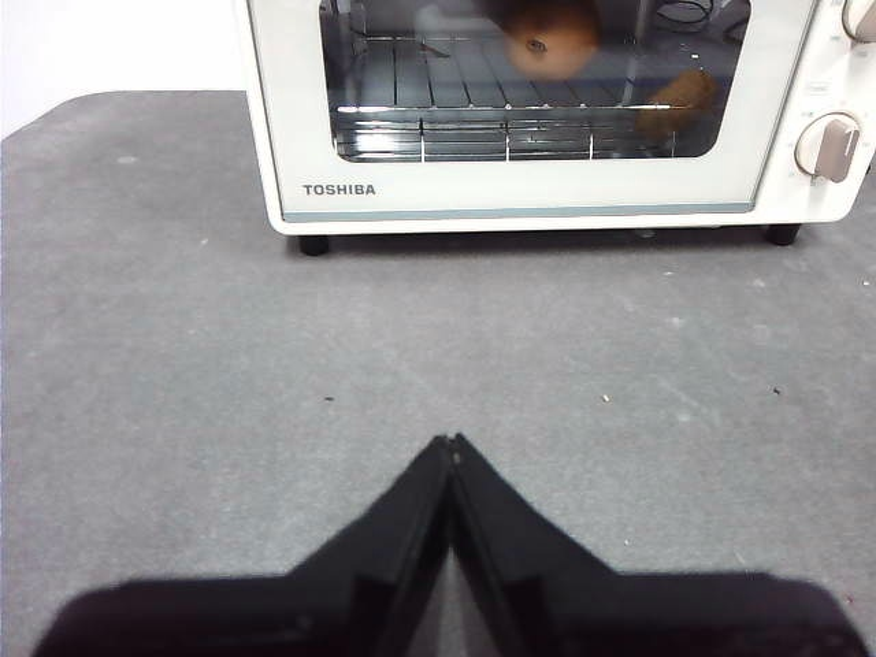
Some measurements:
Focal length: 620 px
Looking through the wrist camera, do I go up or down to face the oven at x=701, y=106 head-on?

Up.

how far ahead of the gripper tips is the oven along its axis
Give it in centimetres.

27 centimeters.

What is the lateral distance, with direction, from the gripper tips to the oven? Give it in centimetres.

Right: 14 centimeters.

